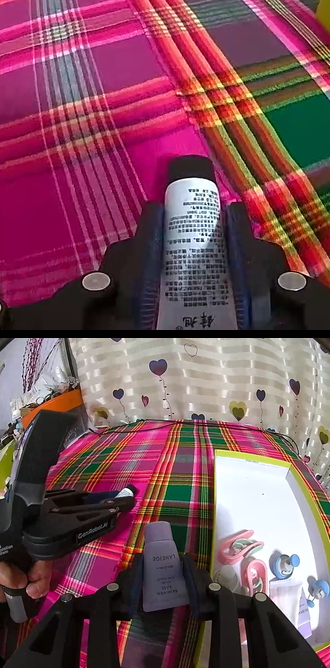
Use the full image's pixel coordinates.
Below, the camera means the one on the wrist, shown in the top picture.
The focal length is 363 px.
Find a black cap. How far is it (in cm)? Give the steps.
Position in the image: (191, 168)
Edges: (167, 169), (213, 167)
Size in the image = √((213 - 167)² + (169 - 167)²) = 46 px
Actual size ≈ 1.7 cm
Distance from the camera = focal length · actual size / size in the image = 363 · 1.7 / 46 = 13.4 cm
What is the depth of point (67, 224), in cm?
12.8
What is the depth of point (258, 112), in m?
0.167
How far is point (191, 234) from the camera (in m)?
0.109
